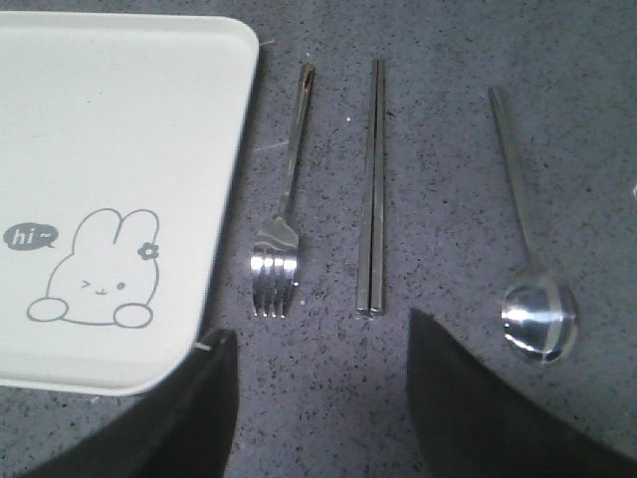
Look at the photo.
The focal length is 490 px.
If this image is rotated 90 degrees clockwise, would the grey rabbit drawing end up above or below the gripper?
Above.

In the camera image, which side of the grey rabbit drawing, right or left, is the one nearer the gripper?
Right.

